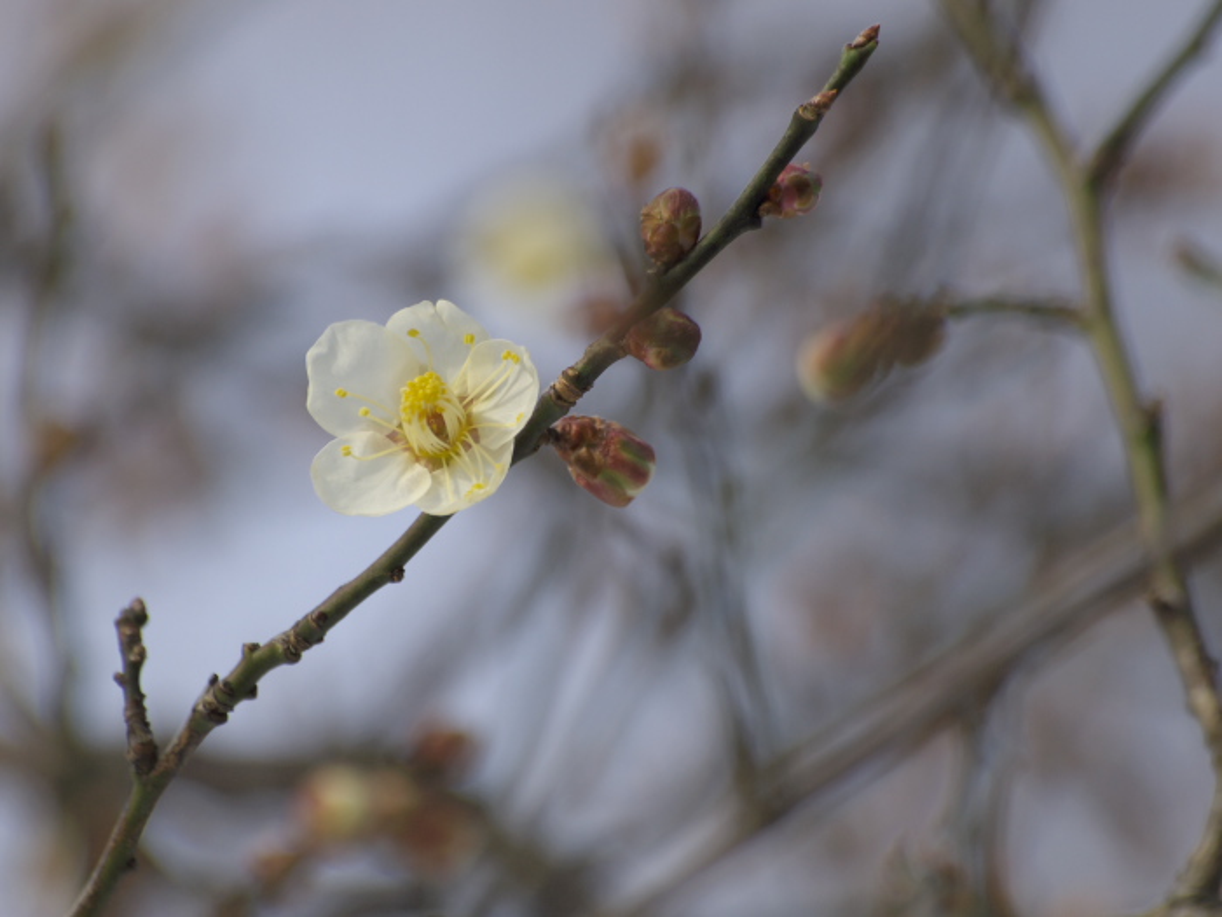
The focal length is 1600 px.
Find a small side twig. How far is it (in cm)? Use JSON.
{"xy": [133, 690], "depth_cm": 14.7}
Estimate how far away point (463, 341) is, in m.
0.167
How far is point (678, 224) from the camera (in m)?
0.141
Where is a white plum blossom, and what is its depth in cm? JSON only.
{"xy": [416, 411], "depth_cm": 16.8}
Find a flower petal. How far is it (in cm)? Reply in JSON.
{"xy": [367, 475], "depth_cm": 16.4}
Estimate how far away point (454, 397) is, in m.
0.168
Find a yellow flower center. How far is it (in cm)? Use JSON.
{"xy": [432, 418], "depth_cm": 16.9}
